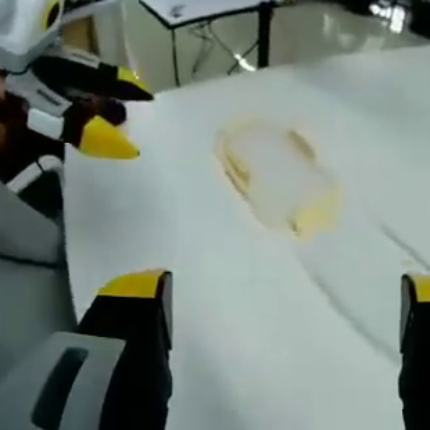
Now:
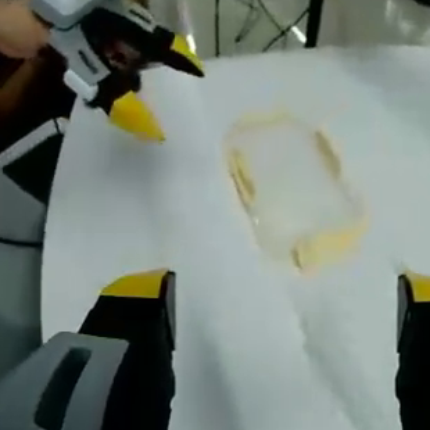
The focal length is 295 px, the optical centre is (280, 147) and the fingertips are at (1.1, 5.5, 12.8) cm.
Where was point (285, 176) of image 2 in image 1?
[270, 167]
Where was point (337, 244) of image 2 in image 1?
[324, 211]
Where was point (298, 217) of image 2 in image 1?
[288, 195]
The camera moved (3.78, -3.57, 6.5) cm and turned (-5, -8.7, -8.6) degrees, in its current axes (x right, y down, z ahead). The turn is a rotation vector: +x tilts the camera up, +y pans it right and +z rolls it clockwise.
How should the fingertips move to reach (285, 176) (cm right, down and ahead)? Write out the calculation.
In image 1: (270, 167)
Lens distortion: small
Corrected for the turn = (270, 167) rotated by (5, 8.7, 8.6) degrees = (314, 143)
Shift in y = 143 − 176 = -33 px
Pixels from centre = 143 − 147 = -4 px
Depth = (focal length × move down − pixels from centre × move ahead) ÷ shift = (295 × (-3.57) − (-4) × 6.5) ÷ (-33) = (-1053.15 − (-26)) ÷ (-33) = -1027.15 ÷ (-33) = 31.1 cm
Right of the camera = (x − centre x) × depth ÷ focal length = (285 − 280) × 31.1 ÷ 295 = 0.5 cm
Down from the camera = (y − centre y) × depth ÷ focal length = (176 − 147) × 31.1 ÷ 295 = 3.1 cm
Offset = (right, down, depth) − fingertips = (0.5, 3.1, 31.1) − (1.1, 5.5, 12.8) = (-0.6, -2.4, 18.3) cm
Between the fingers? no
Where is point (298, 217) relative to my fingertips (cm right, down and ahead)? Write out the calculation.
In image 1: (288, 195)
Lens distortion: small
Corrected for the turn = (288, 195) rotated by (5, 8.7, 8.6) degrees = (327, 173)
Shift in y = 173 − 217 = -44 px
Pixels from centre = 173 − 147 = 26 px
Depth = (focal length × move down − pixels from centre × move ahead) ÷ shift = (295 × (-3.57) − 26 × 6.5) ÷ (-44) = (-1053.15 − 169) ÷ (-44) = -1222.15 ÷ (-44) = 27.8 cm
Right of the camera = (x − centre x) × depth ÷ focal length = (298 − 280) × 27.8 ÷ 295 = 1.7 cm
Down from the camera = (y − centre y) × depth ÷ focal length = (217 − 147) × 27.8 ÷ 295 = 6.6 cm
Offset = (right, down, depth) − fingertips = (1.7, 6.6, 27.8) − (1.1, 5.5, 12.8) = (0.6, 1.1, 15.0) cm
Between the fingers? no
